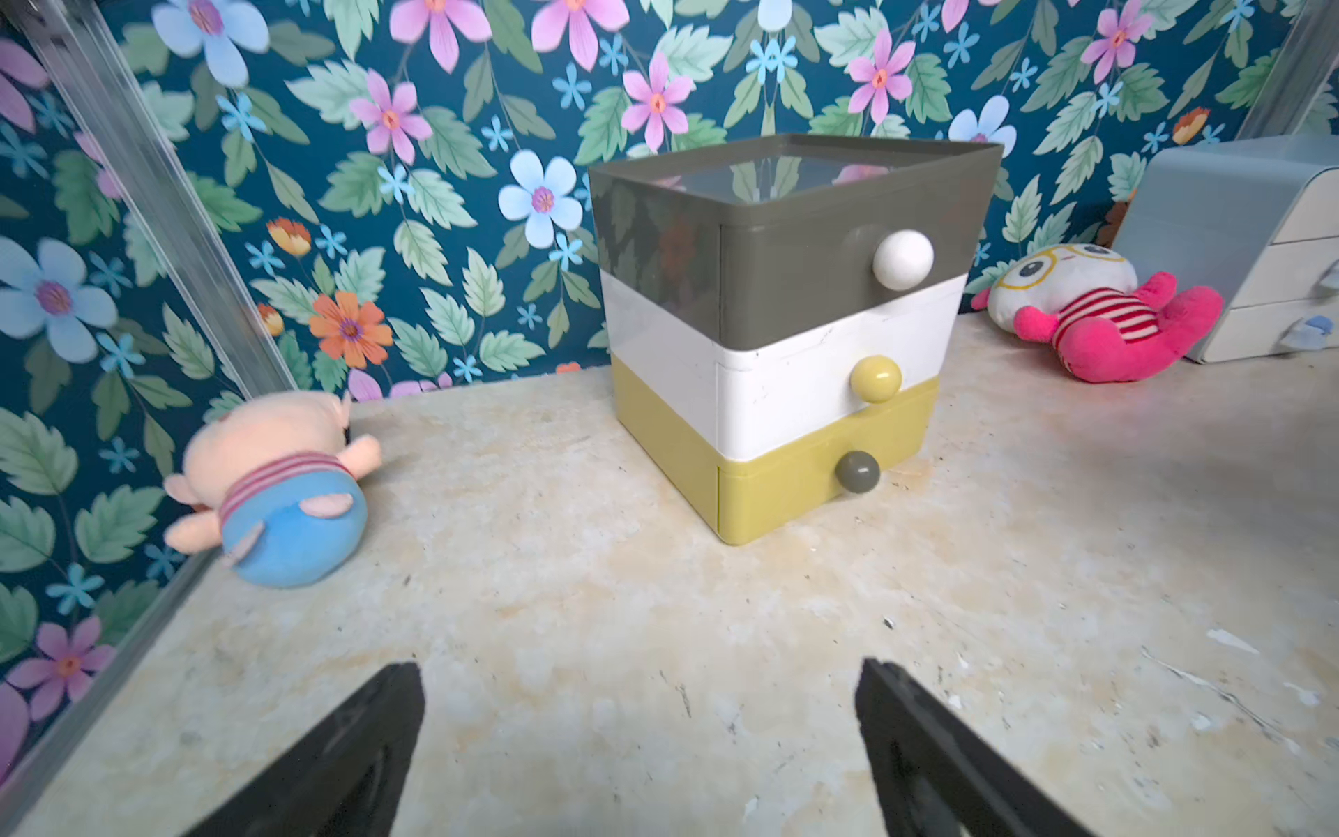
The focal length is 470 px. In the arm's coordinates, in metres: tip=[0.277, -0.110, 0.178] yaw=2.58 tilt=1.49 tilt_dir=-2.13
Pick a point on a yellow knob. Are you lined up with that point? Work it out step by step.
Yellow knob: at (876, 376)
Where the gripper would land if lowered vertically: below the picture
Offset right in the picture ≈ 0.137 m
Offset up in the picture ≈ 0.199 m
Picture right, in the arm's axes = (cos(yaw), sin(yaw)) = (cos(2.58), sin(2.58)) = (-0.846, 0.533)
Picture up, in the arm's axes = (-sin(yaw), cos(yaw)) = (-0.533, -0.846)
Move = offset right × picture right + offset up × picture up = 0.137 × (-0.846, 0.533) + 0.199 × (-0.533, -0.846) = (-0.222, -0.095) m
New position = tip + move = (0.277, -0.110) + (-0.222, -0.095) = (0.055, -0.205) m
Length of the move = √((-0.222)² + (-0.095)²) = 0.241 m
Lined up (within 0.02 m)? 0.241 ≥ 0.02, so no
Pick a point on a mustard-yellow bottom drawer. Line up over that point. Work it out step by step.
Mustard-yellow bottom drawer: at (755, 495)
Where the gripper would land if lowered vertically: below the picture
Offset right in the picture ≈ 0.063 m
Offset up in the picture ≈ 0.183 m
Picture right, in the arm's axes = (cos(yaw), sin(yaw)) = (cos(2.58), sin(2.58)) = (-0.846, 0.533)
Picture up, in the arm's axes = (-sin(yaw), cos(yaw)) = (-0.533, -0.846)
Move = offset right × picture right + offset up × picture up = 0.063 × (-0.846, 0.533) + 0.183 × (-0.533, -0.846) = (-0.151, -0.121) m
New position = tip + move = (0.277, -0.110) + (-0.151, -0.121) = (0.126, -0.231) m
Length of the move = √((-0.151)² + (-0.121)²) = 0.193 m
Already lined up (within 0.02 m)? 0.193 ≥ 0.02, so no
